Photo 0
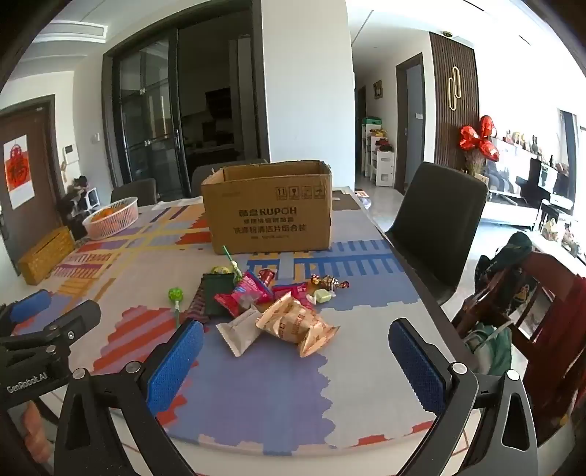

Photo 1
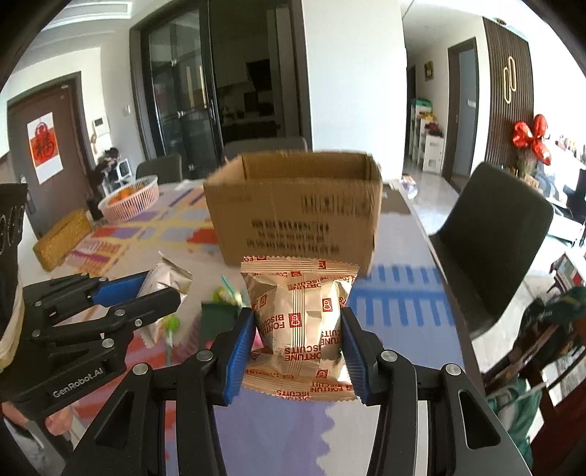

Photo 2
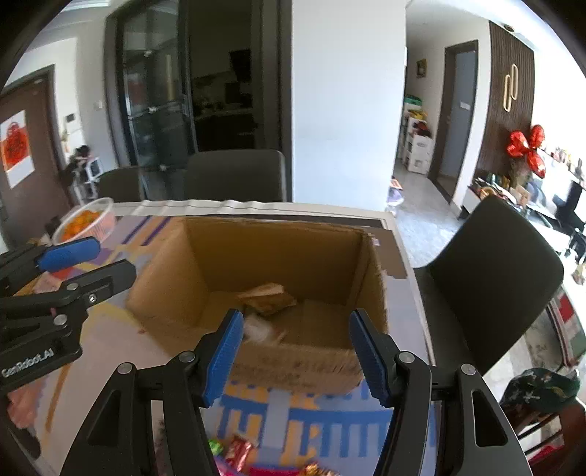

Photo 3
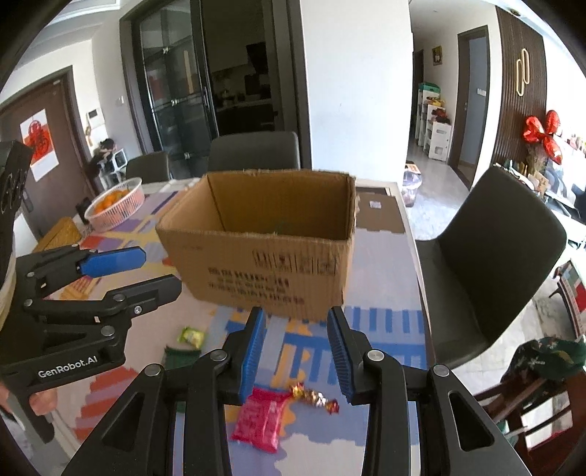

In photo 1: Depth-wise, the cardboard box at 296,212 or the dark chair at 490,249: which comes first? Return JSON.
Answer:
{"result": "cardboard box"}
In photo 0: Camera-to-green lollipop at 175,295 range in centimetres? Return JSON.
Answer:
{"result_cm": 31.3}
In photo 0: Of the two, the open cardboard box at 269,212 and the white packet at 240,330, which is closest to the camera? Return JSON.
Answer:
{"result": "white packet"}
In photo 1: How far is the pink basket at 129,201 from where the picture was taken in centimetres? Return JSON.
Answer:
{"result_cm": 56.5}
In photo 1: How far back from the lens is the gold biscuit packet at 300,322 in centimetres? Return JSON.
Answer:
{"result_cm": 9.5}
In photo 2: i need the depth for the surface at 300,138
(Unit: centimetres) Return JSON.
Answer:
{"result_cm": 116.8}
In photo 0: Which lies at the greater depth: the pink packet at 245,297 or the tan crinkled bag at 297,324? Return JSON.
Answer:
{"result": "pink packet"}
